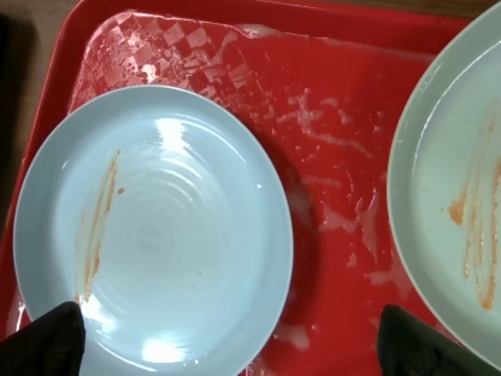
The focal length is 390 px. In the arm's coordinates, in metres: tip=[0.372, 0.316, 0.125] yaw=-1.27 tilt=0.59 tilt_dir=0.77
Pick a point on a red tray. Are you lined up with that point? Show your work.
Red tray: pixel (312, 65)
Going straight down, the gripper lands at: (293, 264)
Offset right in the picture ≈ 0.010 m
Offset up in the picture ≈ 0.110 m
Picture right, in the arm's axes = (cos(yaw), sin(yaw)) = (cos(-1.27), sin(-1.27)) = (0.296, -0.955)
Picture up, in the arm's axes = (-sin(yaw), cos(yaw)) = (0.955, 0.296)
Move = offset right · picture right + offset up · picture up = 0.010 · (0.296, -0.955) + 0.110 · (0.955, 0.296) = (0.108, 0.023) m
Target = tip + move = (0.372, 0.316) + (0.108, 0.023) = (0.480, 0.339) m
Distance to move = √(0.108² + 0.023²) = 0.110 m
Lined up (within 0.02 m)? 0.110 ≥ 0.02, so no
